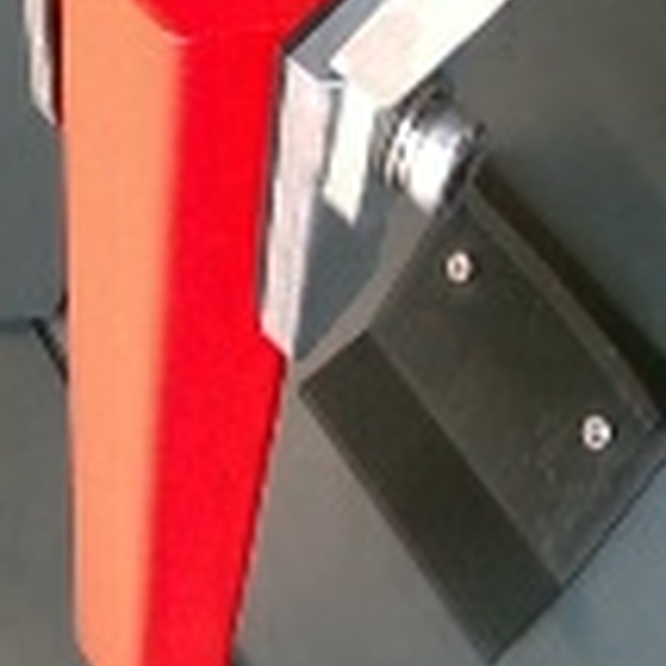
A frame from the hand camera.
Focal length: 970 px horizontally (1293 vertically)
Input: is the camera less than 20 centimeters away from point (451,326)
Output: No.
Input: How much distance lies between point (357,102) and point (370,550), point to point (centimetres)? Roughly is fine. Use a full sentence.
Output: The direct distance between point (357,102) and point (370,550) works out to 37 centimeters.
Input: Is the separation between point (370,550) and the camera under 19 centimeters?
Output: No.
